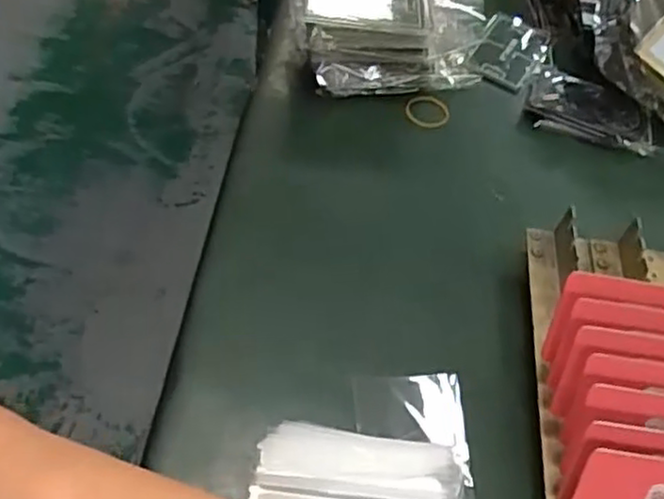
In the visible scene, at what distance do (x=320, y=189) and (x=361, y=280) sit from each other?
7.4 cm

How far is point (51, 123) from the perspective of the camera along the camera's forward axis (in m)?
1.483

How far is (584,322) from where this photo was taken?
0.327m

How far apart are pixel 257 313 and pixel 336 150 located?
5.55 inches

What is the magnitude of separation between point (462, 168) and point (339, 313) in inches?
5.84

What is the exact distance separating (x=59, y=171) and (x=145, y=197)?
183mm

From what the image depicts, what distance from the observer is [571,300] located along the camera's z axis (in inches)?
13.17

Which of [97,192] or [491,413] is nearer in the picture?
[491,413]

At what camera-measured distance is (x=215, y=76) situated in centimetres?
163.4

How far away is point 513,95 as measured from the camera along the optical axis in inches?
21.07

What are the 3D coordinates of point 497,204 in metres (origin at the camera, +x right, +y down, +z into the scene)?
(0.114, -0.031, 0.472)

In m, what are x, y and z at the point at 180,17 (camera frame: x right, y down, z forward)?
(-0.397, -0.610, 1.821)

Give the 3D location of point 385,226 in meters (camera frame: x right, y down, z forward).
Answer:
(0.035, -0.015, 0.453)

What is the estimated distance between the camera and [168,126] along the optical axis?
1532 mm

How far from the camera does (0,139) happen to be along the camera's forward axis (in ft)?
4.759

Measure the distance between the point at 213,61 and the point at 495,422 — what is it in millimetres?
1463

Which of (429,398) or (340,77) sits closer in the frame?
(429,398)

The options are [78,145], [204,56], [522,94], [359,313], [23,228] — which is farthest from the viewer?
[204,56]

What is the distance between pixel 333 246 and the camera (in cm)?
44.2

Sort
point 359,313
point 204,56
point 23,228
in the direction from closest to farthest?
point 359,313
point 23,228
point 204,56

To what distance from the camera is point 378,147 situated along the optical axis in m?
0.494

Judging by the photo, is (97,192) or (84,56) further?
(84,56)

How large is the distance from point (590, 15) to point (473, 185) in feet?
0.674
